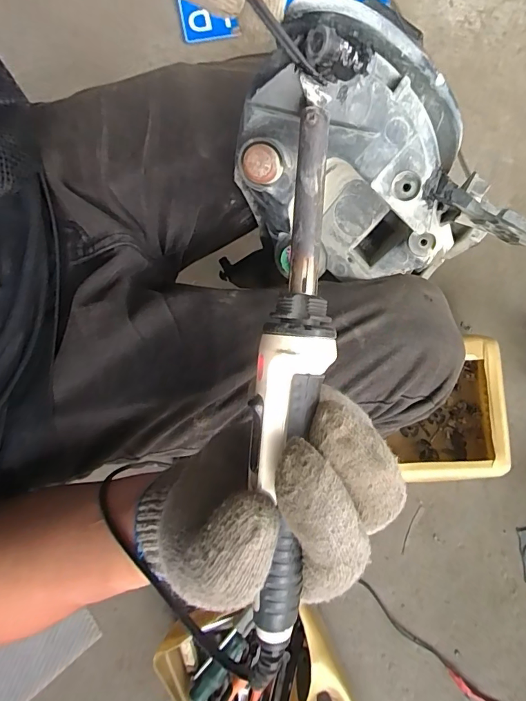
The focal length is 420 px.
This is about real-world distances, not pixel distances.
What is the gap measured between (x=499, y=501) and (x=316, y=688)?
0.37m

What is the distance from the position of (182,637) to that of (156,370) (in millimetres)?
473

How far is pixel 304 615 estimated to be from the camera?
1.859 ft

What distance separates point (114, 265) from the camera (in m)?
0.34

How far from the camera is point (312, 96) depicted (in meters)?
0.17

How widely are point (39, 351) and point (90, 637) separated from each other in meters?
0.57

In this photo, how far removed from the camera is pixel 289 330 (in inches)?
6.23

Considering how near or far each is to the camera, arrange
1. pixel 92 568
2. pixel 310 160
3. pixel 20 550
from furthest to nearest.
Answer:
pixel 20 550 → pixel 92 568 → pixel 310 160

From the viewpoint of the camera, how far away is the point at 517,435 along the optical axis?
64.5 cm

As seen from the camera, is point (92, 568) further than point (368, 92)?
Yes

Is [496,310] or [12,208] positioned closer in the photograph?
[12,208]

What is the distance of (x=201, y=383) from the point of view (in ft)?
0.98

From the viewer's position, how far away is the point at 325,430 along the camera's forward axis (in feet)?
0.51

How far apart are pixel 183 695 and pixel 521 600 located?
50.5 cm

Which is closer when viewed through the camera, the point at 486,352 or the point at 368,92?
the point at 368,92

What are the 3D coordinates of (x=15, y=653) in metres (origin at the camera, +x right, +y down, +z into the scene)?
(-0.369, 0.464, 0.729)

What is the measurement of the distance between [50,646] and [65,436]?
22.02 inches

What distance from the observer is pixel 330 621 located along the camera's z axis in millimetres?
633

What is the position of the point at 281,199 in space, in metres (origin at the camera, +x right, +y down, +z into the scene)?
(0.012, -0.078, 0.213)

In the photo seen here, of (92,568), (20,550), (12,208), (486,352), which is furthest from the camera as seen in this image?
(486,352)

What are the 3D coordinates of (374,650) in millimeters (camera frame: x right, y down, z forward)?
(175, 449, 630)

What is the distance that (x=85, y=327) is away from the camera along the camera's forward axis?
31.8 cm

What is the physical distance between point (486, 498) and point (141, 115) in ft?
2.25
